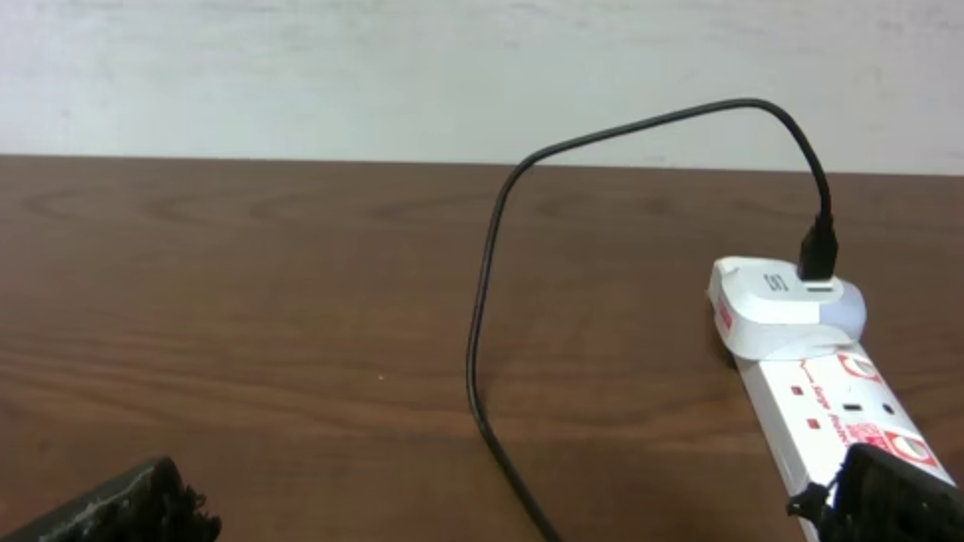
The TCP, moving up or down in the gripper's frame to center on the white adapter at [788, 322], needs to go 80 mm down.
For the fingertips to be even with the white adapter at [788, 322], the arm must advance 208 mm.
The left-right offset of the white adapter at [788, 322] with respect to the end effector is 142 mm right.
